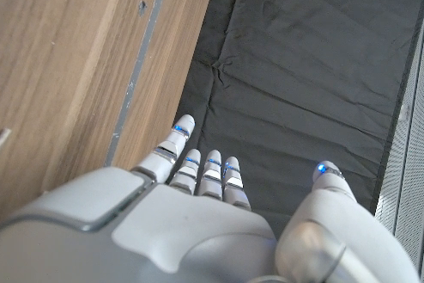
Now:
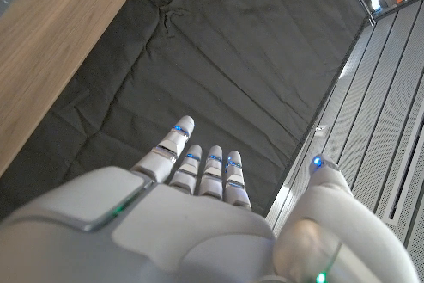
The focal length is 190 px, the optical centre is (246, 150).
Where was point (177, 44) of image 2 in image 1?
[233, 91]
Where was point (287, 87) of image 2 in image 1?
[354, 85]
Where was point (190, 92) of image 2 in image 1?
[256, 131]
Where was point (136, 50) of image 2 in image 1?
[201, 112]
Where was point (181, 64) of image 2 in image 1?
[241, 108]
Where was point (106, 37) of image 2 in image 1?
[177, 111]
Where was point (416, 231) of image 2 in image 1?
out of view
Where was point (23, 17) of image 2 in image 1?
[129, 139]
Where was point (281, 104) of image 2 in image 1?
[352, 107]
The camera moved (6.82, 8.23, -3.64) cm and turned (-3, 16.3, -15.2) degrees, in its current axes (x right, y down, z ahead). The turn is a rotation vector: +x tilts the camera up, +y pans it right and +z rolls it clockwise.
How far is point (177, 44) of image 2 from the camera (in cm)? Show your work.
In image 1: (233, 91)
Lens distortion: small, but non-square pixels can throw off triangulation
Depth by eye ≈ 64.0 cm
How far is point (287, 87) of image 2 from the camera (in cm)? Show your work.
In image 1: (354, 85)
Lens distortion: small, but non-square pixels can throw off triangulation
Depth by eye ≈ 89.9 cm
